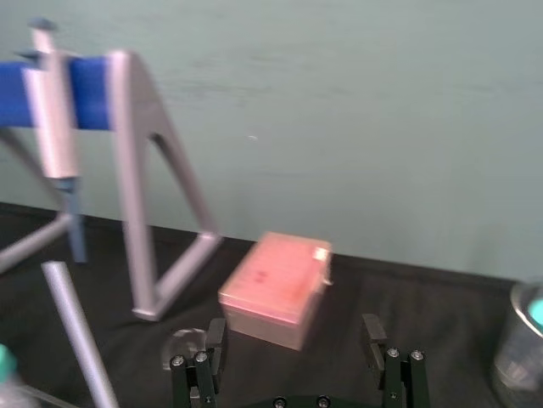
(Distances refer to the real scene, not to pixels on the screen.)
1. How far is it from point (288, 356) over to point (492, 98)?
~510 millimetres
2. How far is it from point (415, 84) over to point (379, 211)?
~258 millimetres
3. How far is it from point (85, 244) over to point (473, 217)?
~693 millimetres
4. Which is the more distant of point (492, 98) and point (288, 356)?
point (492, 98)
